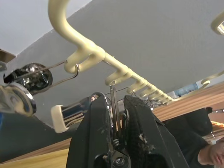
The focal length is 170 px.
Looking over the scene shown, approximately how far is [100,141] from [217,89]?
0.477m

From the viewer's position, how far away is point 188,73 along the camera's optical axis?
0.733 m

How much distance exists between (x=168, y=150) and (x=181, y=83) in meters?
0.749

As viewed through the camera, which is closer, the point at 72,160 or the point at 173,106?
the point at 72,160

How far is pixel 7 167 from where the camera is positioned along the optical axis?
0.848 ft

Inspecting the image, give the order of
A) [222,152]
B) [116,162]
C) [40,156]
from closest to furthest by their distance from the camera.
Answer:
1. [116,162]
2. [40,156]
3. [222,152]

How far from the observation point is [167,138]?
0.069m

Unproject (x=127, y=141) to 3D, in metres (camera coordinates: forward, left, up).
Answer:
(0.080, -0.007, -0.028)

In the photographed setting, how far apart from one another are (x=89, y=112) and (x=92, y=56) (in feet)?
0.096

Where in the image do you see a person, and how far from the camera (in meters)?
[217, 153], 0.936 meters

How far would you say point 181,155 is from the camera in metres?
0.063

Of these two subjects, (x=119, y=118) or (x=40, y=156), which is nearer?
(x=119, y=118)

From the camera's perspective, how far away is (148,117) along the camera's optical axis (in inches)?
2.92

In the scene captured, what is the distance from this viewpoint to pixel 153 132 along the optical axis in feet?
0.219

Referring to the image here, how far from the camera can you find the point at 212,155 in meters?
0.946

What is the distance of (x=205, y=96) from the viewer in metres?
0.460

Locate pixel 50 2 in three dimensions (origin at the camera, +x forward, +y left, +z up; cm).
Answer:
(7.5, 2.8, 3.7)
